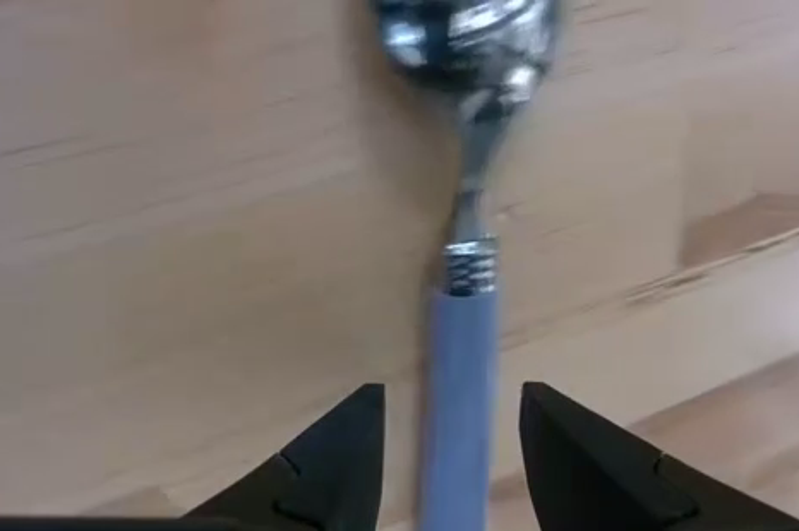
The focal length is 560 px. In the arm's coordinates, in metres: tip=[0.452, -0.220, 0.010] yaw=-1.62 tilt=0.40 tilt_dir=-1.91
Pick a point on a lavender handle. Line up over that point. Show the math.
Lavender handle: pixel (456, 411)
Going straight down, the gripper lands at: (451, 398)
Gap right in the image ≈ 0.001 m
Gap up in the image ≈ -0.003 m
Image right, in the arm's axes = (cos(yaw), sin(yaw)) = (cos(-1.62), sin(-1.62)) = (-0.049, -0.999)
Image up, in the arm's axes = (-sin(yaw), cos(yaw)) = (0.999, -0.049)
Move = gap right * image right + gap up * image up = 0.001 * (-0.049, -0.999) + (-0.003) * (0.999, -0.049) = (-0.003, -0.001) m
Goal = tip + move = (0.452, -0.220) + (-0.003, -0.001) = (0.449, -0.221) m
Length of the move = sqrt((-0.003)^2 + (-0.001)^2) = 0.003 m
Lined up already (within 0.02 m)? 0.003 < 0.02, so yes
